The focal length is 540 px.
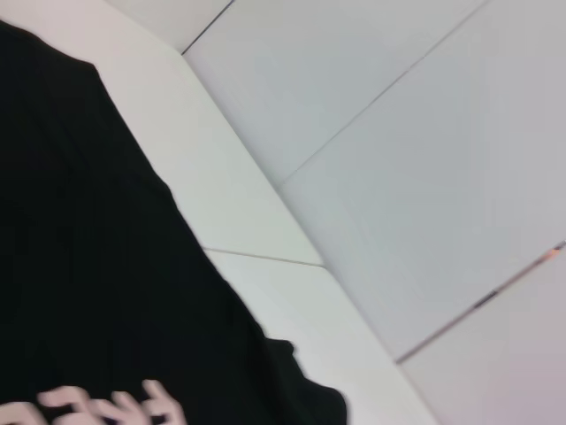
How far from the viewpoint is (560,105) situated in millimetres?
839

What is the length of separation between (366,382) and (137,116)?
0.481 m

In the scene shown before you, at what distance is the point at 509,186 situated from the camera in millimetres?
855

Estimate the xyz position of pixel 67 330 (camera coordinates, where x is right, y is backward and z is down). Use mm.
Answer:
(-145, -377, 79)

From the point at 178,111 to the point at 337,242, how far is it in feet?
1.192

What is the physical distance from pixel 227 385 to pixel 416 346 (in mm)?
492

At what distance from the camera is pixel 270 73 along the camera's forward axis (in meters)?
1.117

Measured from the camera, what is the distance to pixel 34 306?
1.207ft

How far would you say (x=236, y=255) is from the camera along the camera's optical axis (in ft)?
2.251

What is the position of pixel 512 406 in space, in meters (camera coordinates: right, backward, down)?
(0.348, -0.805, 0.282)

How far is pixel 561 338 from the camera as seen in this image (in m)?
0.788

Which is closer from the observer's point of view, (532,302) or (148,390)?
(148,390)

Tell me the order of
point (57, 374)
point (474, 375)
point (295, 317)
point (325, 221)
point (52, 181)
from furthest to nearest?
point (325, 221), point (474, 375), point (295, 317), point (52, 181), point (57, 374)

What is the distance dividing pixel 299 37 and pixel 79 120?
62.7 cm

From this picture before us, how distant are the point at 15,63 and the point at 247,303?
35.3cm

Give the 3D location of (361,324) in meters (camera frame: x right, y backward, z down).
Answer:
(0.141, -0.904, 0.181)

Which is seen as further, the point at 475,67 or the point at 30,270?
the point at 475,67

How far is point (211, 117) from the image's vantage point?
1.018 meters

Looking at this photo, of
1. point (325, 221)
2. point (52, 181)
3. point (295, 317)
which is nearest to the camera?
point (52, 181)

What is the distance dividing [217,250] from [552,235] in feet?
1.676

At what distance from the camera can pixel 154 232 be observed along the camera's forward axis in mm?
557

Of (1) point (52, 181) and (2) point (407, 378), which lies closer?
(1) point (52, 181)

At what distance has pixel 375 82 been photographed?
998 mm
